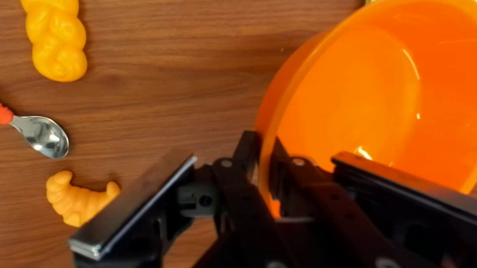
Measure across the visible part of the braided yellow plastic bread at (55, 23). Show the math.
True size ≈ 3.6 cm
Endpoints: (26, 30), (78, 19)
Size in the image = sqrt((78 - 26)^2 + (30 - 19)^2) = 53 px
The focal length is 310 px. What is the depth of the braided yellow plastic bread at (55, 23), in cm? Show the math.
Distance from the camera = focal length * true size / size in the image = 310 * 3.6 / 53 = 21.1 cm
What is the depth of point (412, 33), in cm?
18.6
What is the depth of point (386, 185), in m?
0.110
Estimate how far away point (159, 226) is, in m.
0.098
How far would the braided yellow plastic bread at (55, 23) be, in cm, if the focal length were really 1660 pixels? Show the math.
Distance from the camera = focal length * true size / size in the image = 1660 * 3.6 / 53 = 112.8 cm
